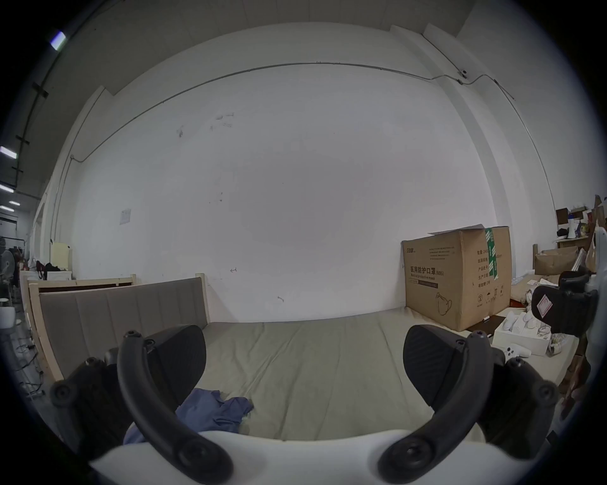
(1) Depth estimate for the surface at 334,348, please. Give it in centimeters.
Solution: Approx. 72.6 cm.
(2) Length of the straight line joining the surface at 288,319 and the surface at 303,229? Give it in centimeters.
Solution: Approx. 65.1 cm.
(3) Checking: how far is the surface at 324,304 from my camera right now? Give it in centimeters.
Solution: Approx. 120.3 cm.
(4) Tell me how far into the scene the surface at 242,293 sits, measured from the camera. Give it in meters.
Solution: Approx. 1.223 m.
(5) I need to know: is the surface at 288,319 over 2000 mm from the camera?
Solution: No.
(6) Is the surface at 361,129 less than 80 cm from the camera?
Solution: No.
